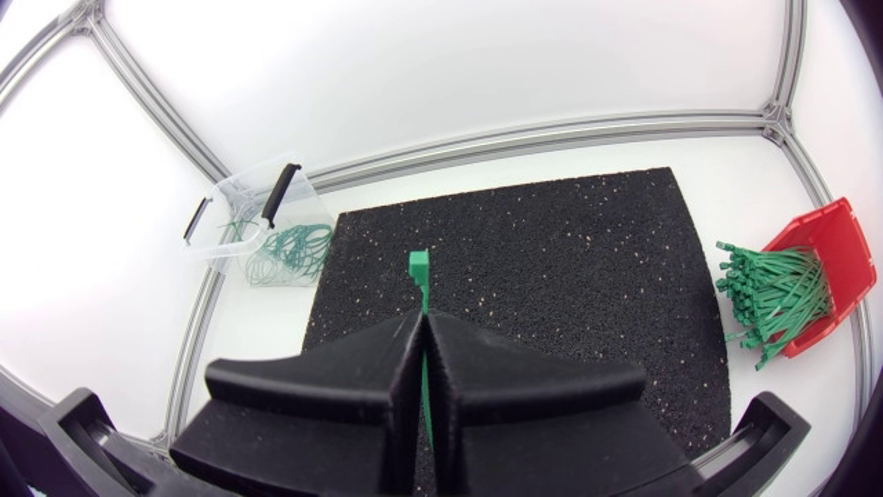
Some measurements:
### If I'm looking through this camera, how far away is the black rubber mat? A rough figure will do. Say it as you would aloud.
Thirty-five centimetres

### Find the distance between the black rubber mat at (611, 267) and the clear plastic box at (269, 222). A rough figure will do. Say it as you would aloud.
Forty-six centimetres

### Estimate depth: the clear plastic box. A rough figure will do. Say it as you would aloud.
Thirty-nine centimetres

